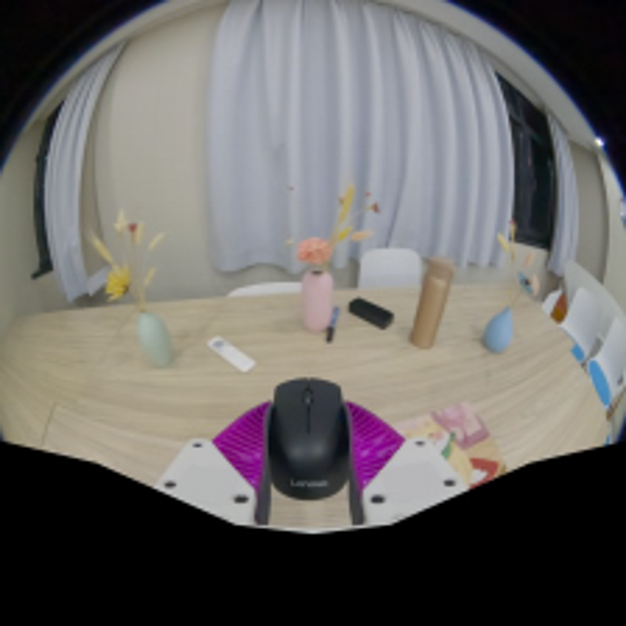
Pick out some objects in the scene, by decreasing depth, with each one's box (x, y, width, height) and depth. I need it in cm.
white chair: [358, 249, 67, 39], 113.6 cm
white chair: [226, 282, 76, 14], 79.6 cm
black case: [349, 299, 45, 31], 61.0 cm
pink vase: [302, 271, 31, 62], 52.8 cm
white remote control: [207, 335, 47, 37], 51.4 cm
brown bottle: [411, 257, 42, 92], 48.3 cm
blue vase: [483, 307, 28, 45], 47.4 cm
light green vase: [137, 313, 36, 53], 41.3 cm
yellow flower: [106, 265, 25, 37], 35.0 cm

